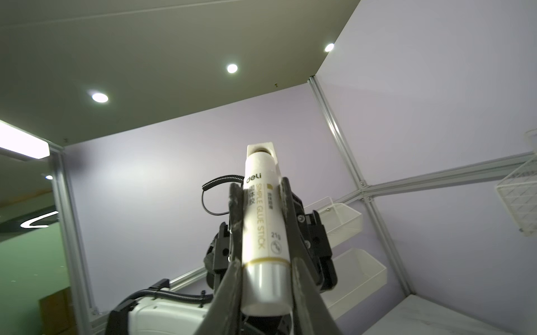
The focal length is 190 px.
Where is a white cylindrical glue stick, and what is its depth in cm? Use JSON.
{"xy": [267, 294], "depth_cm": 7.0}
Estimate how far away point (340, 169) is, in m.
0.85
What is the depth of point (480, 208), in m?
0.48
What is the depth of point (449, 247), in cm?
57.7
